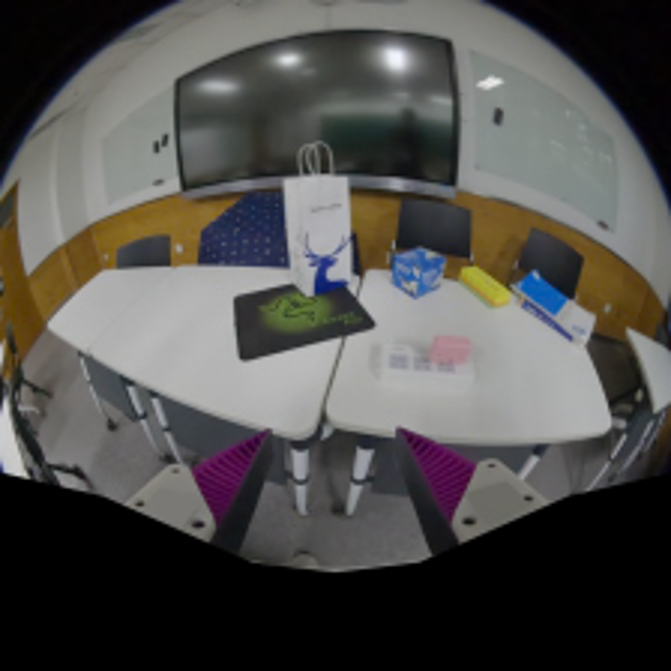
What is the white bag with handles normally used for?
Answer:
Carrying items
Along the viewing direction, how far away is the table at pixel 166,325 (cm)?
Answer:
It's 58.3 centimetres away.
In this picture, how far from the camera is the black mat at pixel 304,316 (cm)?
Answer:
Roughly 59.2 centimetres from the viewpoint.
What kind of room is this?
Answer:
It looks like a meeting room or classroom.
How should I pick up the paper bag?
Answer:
Gently lift it by its handles
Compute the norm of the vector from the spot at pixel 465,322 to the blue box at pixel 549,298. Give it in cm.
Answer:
Best guess: 38.8 centimetres.
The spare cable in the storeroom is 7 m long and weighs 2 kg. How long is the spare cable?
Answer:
7 m
